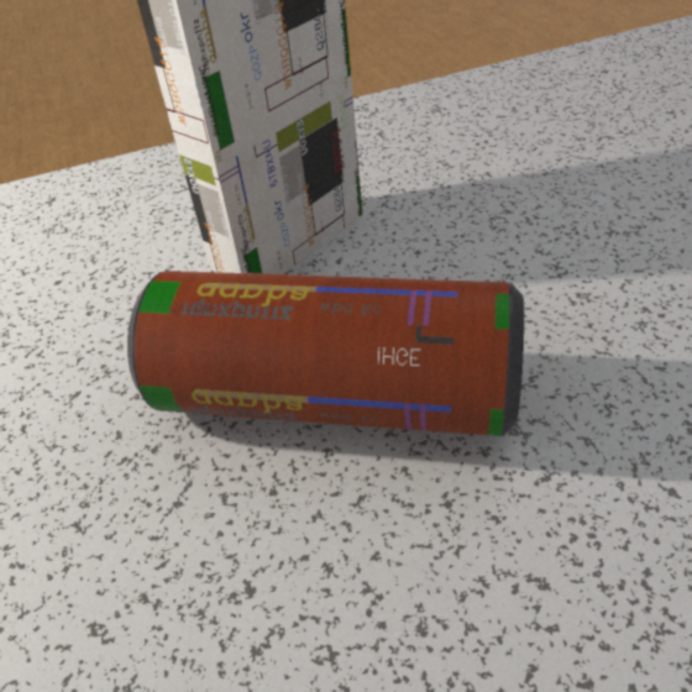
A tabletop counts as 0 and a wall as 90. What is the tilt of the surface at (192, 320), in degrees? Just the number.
30
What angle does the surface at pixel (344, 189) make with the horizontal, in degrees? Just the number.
90
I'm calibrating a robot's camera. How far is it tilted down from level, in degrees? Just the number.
43
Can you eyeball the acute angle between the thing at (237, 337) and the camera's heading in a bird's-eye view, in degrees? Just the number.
76
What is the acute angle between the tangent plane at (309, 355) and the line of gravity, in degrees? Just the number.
39
